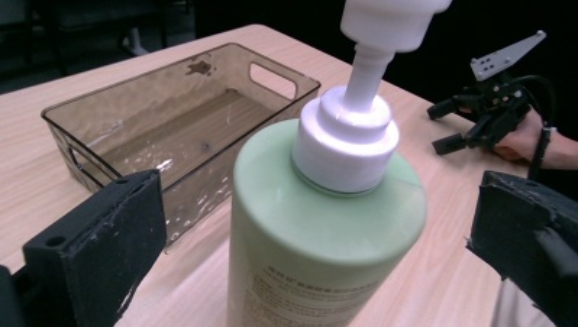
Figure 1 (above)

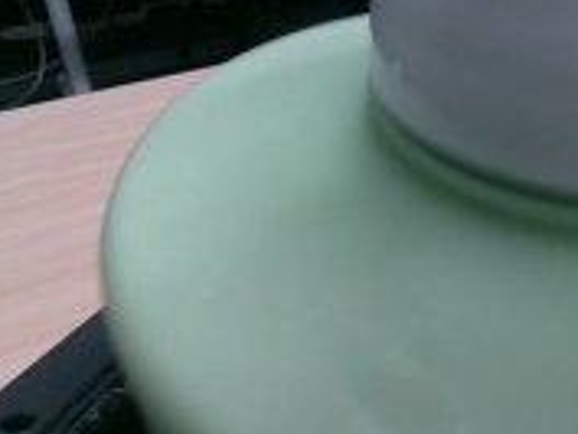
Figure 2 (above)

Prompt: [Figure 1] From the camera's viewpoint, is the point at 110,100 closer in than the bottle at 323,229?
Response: No.

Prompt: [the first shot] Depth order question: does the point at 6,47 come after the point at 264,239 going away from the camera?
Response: Yes.

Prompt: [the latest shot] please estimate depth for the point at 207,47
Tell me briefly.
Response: Close to 194.6 cm.

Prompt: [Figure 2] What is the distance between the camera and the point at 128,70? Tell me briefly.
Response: Looks like 188.5 cm.

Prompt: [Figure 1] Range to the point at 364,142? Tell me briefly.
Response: I'd say 9.9 cm.

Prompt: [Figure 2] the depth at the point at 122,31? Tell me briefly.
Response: About 207.0 cm.

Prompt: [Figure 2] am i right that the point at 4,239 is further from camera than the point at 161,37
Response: No.

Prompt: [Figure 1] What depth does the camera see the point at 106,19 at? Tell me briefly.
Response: I'd estimate 112.0 cm.

